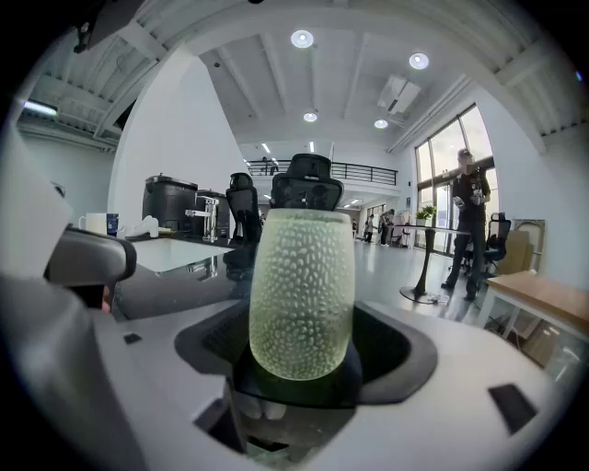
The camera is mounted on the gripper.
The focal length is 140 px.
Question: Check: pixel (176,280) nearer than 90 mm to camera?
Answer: nope

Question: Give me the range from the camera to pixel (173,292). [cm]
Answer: Its depth is about 14.5 cm.

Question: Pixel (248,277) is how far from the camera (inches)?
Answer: Depth: 9.2 in.

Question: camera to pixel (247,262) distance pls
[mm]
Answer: Around 312 mm.

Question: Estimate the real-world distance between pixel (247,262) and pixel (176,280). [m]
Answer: Somewhere around 0.155 m.

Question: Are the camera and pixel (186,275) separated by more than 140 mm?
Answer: yep

